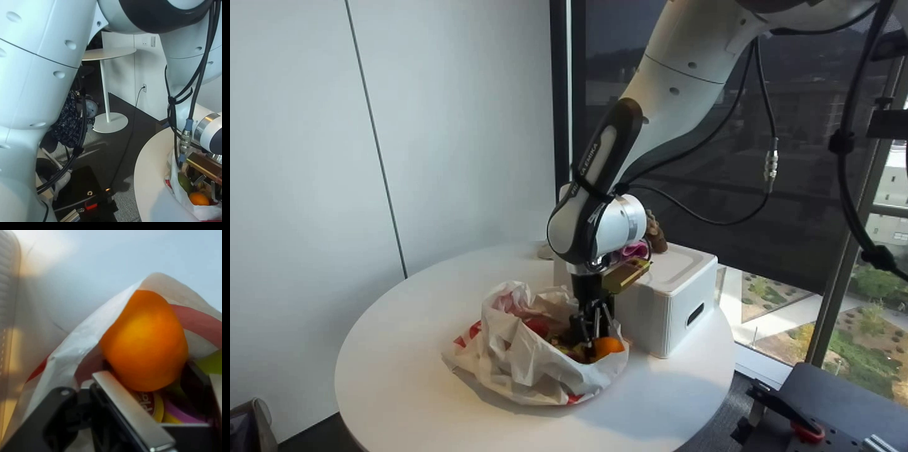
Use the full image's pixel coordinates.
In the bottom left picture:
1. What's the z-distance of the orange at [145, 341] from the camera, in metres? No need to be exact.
About 0.15m
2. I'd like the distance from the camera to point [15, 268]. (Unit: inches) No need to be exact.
About 8in
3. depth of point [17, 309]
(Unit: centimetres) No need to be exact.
About 20cm
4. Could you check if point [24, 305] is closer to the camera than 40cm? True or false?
True
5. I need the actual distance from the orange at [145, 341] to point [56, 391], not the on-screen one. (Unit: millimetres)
About 64mm
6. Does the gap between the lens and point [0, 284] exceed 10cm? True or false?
True
